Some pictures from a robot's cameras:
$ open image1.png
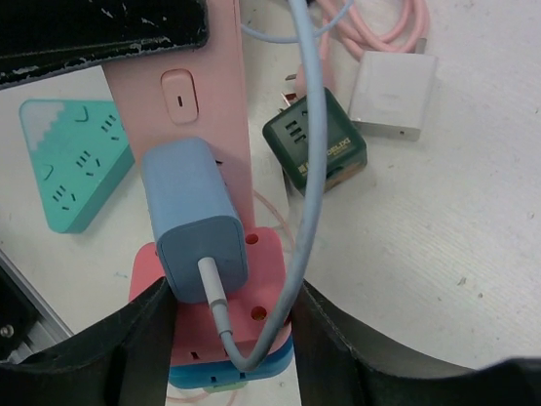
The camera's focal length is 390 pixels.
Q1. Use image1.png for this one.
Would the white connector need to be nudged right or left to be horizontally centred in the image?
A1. left

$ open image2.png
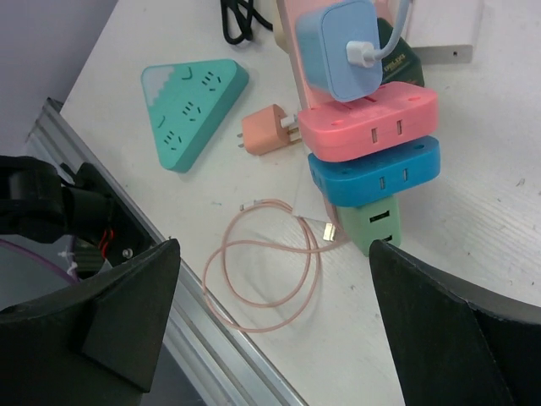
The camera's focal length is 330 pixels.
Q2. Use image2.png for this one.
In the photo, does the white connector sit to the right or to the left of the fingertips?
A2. right

